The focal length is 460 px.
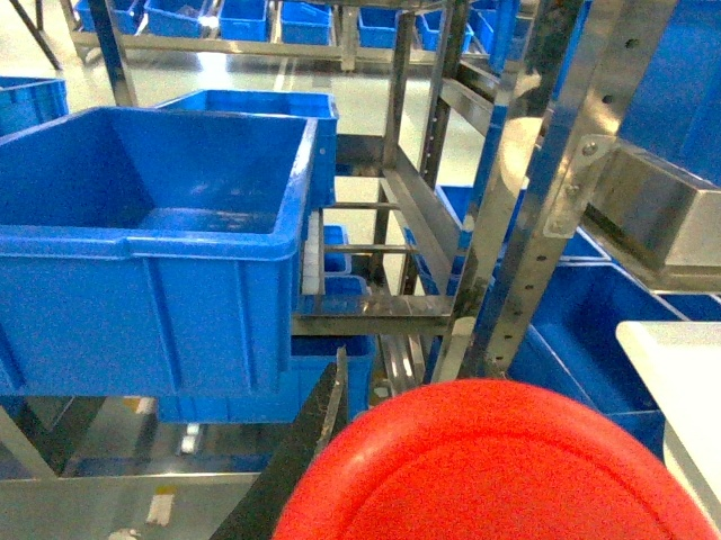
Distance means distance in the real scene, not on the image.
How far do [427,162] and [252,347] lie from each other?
0.880m

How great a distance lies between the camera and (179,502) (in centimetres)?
102.4

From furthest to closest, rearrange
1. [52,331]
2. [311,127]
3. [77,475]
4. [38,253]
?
[77,475]
[311,127]
[52,331]
[38,253]

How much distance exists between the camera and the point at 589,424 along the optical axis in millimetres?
81

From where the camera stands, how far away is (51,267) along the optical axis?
1.079 feet

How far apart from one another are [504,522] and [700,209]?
16.19 inches

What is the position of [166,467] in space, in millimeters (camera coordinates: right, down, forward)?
(-377, 340, 824)

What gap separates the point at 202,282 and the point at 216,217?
1.503 ft

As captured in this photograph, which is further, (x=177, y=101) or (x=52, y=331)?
(x=177, y=101)

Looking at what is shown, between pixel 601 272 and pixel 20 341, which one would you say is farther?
pixel 601 272

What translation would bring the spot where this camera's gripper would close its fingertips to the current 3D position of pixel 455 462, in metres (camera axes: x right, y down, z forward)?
(0.005, 0.008, -0.025)

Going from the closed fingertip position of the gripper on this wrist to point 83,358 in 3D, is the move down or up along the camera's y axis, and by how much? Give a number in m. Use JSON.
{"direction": "down", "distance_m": 0.043}

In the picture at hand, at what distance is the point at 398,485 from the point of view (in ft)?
0.232

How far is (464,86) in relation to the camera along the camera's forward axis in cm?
95.3

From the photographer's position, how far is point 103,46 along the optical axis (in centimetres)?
96.7

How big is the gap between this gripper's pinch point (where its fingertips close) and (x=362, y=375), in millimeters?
795

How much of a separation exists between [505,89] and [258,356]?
0.336 meters

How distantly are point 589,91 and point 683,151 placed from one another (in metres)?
0.145

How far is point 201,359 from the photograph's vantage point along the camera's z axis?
393 millimetres

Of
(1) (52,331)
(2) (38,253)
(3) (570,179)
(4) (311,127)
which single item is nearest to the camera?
(2) (38,253)

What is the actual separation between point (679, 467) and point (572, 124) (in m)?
0.371

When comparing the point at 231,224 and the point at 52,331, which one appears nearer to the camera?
the point at 52,331

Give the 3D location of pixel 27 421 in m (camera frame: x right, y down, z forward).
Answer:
(-0.546, 0.221, 0.714)

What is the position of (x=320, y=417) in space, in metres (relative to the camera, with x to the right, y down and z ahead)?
(-0.009, 0.023, 0.078)

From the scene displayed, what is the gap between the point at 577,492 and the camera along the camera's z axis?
0.065 meters

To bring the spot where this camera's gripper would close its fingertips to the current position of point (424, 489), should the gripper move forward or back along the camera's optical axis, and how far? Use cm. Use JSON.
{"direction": "back", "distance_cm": 2.8}

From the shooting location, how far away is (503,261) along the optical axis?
2.058 feet
